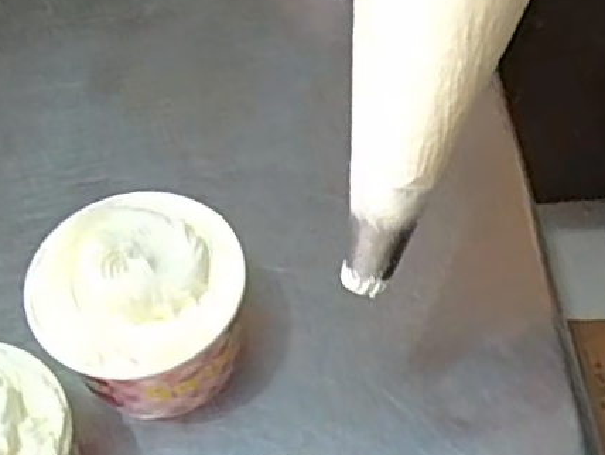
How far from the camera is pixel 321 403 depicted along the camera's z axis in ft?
1.077

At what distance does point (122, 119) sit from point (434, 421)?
23.1 centimetres

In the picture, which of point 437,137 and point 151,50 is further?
point 151,50

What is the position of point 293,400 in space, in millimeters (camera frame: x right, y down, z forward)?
(-4, 69, 329)

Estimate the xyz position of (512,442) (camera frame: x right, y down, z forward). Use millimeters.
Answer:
(82, 84, 320)

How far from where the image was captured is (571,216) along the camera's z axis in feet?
4.530

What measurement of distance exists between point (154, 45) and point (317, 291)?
7.67 inches

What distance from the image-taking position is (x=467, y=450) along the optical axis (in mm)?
319

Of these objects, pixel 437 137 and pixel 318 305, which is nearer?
pixel 437 137

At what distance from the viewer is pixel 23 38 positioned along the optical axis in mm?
473

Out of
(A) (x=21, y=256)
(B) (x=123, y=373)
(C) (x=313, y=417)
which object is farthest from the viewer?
(A) (x=21, y=256)

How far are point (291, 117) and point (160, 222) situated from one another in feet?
0.472

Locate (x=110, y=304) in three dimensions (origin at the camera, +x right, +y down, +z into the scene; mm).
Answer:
(-67, 27, 290)

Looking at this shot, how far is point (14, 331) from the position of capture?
35.8 centimetres

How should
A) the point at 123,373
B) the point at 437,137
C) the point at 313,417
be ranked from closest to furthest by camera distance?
the point at 437,137 < the point at 123,373 < the point at 313,417

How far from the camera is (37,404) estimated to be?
0.911ft

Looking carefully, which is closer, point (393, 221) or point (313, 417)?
point (393, 221)

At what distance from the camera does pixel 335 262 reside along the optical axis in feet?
1.228

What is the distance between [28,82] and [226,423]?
0.230 meters

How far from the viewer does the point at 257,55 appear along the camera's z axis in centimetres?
46.9

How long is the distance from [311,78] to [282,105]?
23 millimetres

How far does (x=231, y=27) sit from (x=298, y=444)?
25.8 cm

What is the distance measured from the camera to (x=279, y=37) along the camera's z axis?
476 mm
